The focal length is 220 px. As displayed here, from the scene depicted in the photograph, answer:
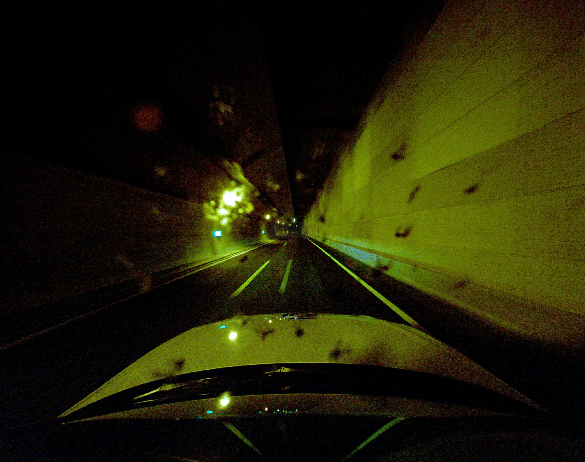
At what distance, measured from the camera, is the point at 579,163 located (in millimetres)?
2953

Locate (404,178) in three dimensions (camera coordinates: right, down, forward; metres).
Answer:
(3.87, -1.83, 7.85)

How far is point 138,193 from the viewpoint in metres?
7.45

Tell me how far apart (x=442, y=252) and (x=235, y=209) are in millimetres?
15592

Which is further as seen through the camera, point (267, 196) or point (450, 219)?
point (267, 196)

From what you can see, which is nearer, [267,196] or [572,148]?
[572,148]

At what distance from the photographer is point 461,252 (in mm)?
5081

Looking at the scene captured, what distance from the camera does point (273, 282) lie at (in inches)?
256

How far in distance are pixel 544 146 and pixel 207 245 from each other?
13.6 m

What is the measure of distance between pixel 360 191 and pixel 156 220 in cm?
1081

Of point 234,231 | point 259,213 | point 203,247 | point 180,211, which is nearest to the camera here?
point 180,211

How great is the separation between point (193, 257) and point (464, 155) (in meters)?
11.3

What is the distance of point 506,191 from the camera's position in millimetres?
3992

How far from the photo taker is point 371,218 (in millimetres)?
11441

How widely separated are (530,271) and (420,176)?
3.98m

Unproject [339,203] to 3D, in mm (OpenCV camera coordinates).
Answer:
(4006, -2445, 20372)

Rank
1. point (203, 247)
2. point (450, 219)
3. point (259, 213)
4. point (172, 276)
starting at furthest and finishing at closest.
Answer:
point (259, 213) > point (203, 247) > point (172, 276) > point (450, 219)

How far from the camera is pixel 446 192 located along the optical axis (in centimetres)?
559

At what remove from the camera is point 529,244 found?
142 inches

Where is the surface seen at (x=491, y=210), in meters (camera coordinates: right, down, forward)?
(3.84, -0.38, 4.31)

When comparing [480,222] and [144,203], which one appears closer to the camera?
[480,222]

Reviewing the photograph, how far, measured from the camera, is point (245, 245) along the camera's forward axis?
21880 mm

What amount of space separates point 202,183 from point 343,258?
827 cm
